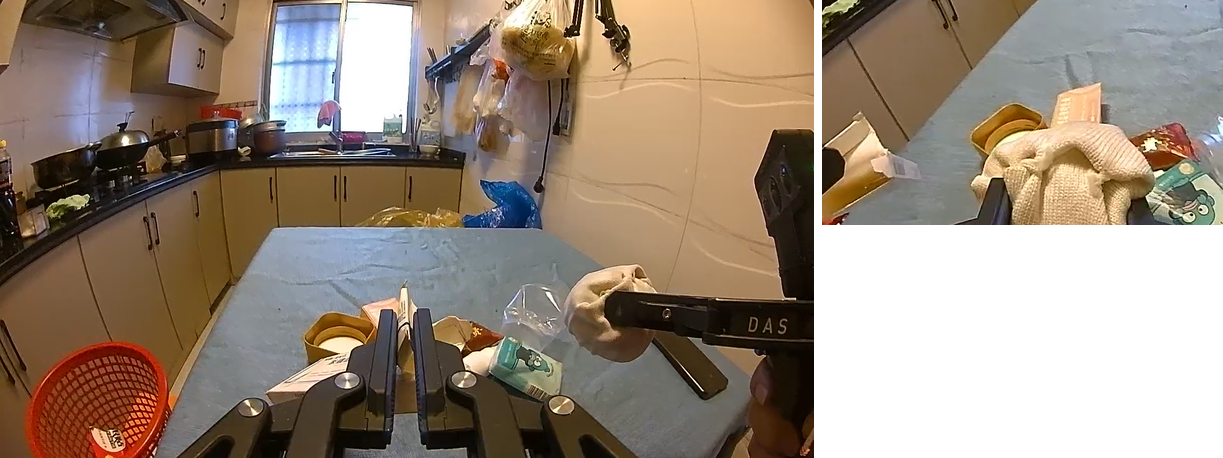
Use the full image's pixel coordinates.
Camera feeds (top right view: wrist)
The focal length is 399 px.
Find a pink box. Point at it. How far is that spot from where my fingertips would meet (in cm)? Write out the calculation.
Where the fingertips would meet: at (1064, 195), depth: about 12.9 cm
Pink box: at (1078, 103), depth: about 38.1 cm
Forward = object depth - fingertip depth = 38.1 - 12.9 = 25.2 cm
Right of the fingertips: about 1.6 cm
Down from the fingertips: about -2.0 cm
Straight-line distance = sqrt(forward^2 + right^2 + down^2) = sqrt(25.2^2 + 1.6^2 + (-2.0)^2) = 25.3 cm
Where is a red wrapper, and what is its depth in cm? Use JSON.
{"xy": [1163, 148], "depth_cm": 28.6}
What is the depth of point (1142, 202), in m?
0.106
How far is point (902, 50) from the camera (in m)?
1.177
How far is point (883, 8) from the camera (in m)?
1.109
